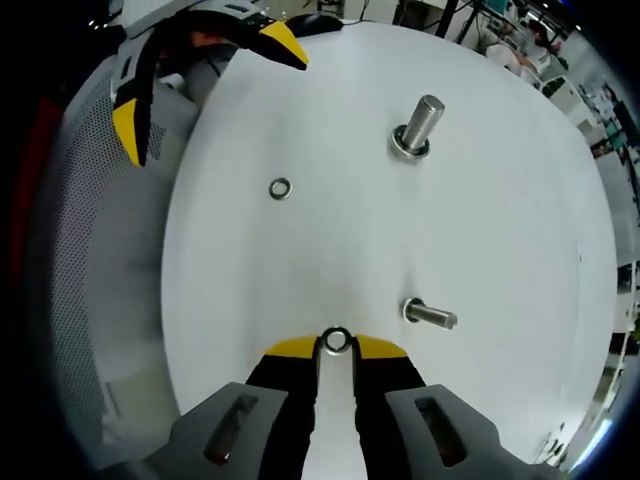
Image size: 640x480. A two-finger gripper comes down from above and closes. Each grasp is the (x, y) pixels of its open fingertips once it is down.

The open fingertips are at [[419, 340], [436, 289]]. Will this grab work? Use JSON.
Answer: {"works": true}

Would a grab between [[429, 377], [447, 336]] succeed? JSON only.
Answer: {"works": false, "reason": "misses"}

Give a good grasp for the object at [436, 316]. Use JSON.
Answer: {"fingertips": [[419, 338], [435, 292]]}

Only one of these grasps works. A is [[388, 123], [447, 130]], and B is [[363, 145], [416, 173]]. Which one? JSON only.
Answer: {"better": "A", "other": "misses"}

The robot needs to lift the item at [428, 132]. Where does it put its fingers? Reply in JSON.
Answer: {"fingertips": [[396, 115], [441, 141]]}

